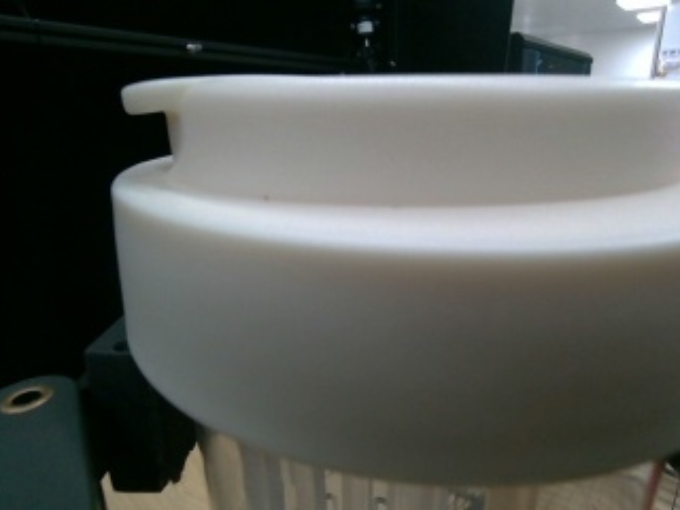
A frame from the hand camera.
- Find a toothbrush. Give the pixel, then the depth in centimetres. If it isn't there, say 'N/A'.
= N/A
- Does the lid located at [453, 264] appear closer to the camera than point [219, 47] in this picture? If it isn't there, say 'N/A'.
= Yes.
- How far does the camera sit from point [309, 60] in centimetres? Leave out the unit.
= 123.8
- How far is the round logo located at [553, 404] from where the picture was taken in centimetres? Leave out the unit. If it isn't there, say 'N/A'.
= N/A
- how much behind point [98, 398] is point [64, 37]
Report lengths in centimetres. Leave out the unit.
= 77.6
